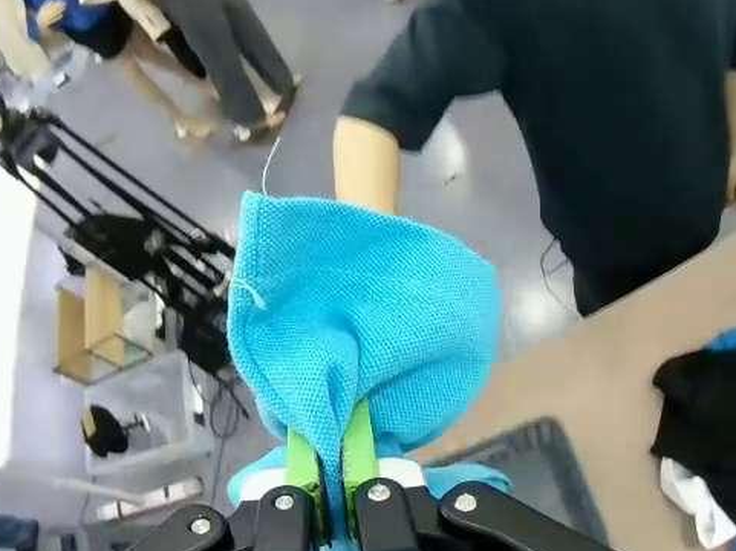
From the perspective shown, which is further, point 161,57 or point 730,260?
point 161,57

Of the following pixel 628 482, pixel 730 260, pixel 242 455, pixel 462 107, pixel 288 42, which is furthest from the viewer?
pixel 288 42

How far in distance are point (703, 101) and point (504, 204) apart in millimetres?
1339

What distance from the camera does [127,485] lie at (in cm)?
195.5

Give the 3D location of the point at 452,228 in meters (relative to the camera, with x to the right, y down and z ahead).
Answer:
(0.300, -0.165, 1.950)

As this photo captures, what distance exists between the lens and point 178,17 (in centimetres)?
188.7

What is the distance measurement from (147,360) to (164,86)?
1824 millimetres

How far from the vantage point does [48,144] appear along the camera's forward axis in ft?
2.880

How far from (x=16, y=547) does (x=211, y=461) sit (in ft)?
3.533

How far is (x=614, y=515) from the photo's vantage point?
61.9cm

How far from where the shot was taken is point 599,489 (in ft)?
2.106

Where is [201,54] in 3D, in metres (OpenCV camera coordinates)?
(-0.671, -0.899, 2.056)

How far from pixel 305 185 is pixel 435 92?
1.751 metres

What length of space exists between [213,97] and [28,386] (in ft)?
6.058

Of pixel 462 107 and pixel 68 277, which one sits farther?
pixel 68 277

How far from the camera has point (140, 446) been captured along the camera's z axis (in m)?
1.982

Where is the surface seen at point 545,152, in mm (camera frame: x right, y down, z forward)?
(236, -162, 697)

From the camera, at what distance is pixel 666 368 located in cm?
64.6

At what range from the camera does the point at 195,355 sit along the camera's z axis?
206.1cm

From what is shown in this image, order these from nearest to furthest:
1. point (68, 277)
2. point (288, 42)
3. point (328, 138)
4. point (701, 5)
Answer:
point (701, 5) → point (328, 138) → point (68, 277) → point (288, 42)

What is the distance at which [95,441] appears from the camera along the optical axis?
5.993 ft

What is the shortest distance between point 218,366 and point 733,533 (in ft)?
5.987
